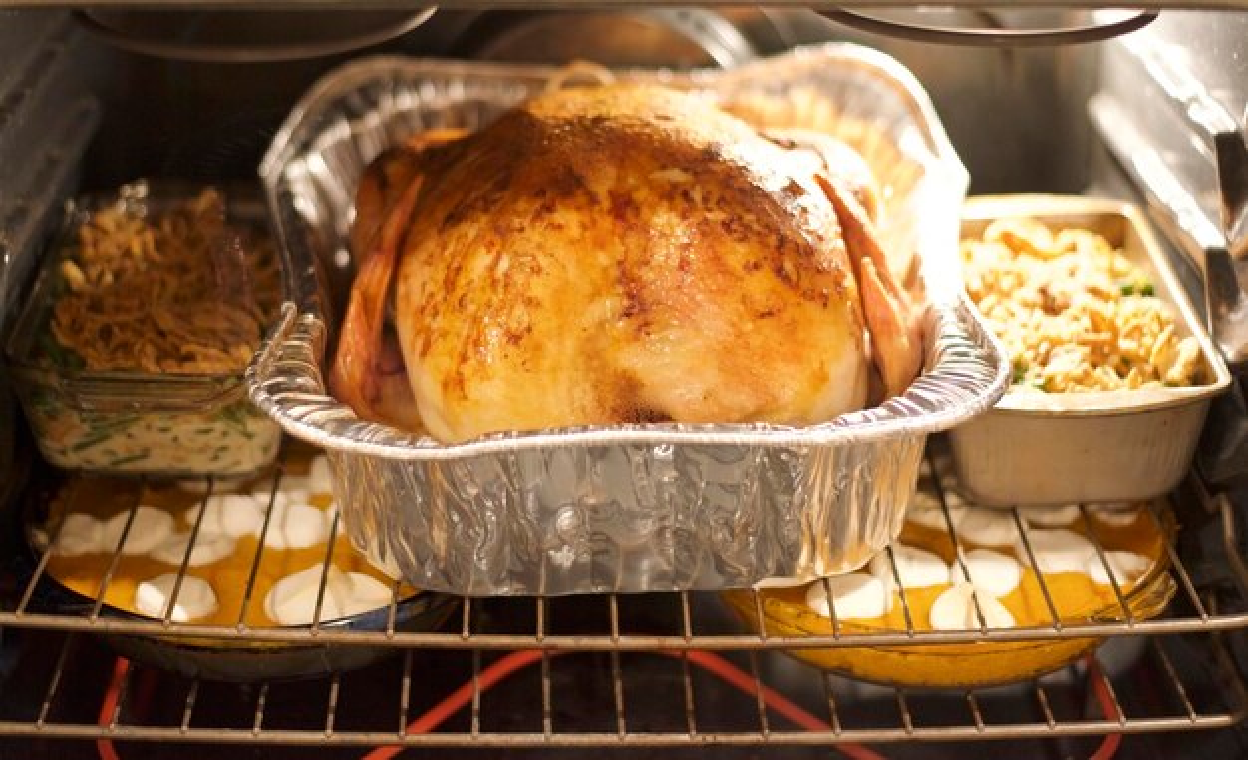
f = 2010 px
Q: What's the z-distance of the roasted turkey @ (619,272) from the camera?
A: 89.7 centimetres
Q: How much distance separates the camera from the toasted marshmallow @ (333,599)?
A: 94.4 centimetres
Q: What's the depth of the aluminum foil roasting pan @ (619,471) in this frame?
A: 84.3 centimetres
